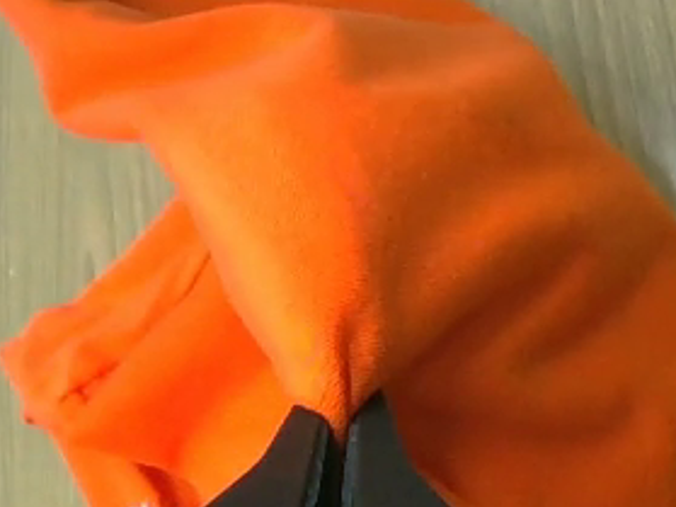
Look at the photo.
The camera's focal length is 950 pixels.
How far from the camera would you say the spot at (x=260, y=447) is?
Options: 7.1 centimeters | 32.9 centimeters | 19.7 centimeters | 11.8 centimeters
32.9 centimeters
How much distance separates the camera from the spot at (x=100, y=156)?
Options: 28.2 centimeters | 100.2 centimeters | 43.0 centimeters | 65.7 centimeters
43.0 centimeters
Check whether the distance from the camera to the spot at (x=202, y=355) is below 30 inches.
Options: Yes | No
Yes
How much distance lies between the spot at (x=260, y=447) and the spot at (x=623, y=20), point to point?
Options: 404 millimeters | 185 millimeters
185 millimeters
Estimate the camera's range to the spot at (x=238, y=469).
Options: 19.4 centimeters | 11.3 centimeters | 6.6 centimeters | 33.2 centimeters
33.2 centimeters
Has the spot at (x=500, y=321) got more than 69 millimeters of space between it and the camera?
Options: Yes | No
Yes
